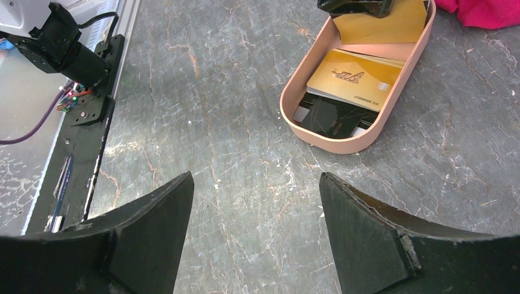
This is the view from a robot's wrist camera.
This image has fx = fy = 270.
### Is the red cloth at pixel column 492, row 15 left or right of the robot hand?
right

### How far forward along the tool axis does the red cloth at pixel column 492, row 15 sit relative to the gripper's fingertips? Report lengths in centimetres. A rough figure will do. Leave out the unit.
18

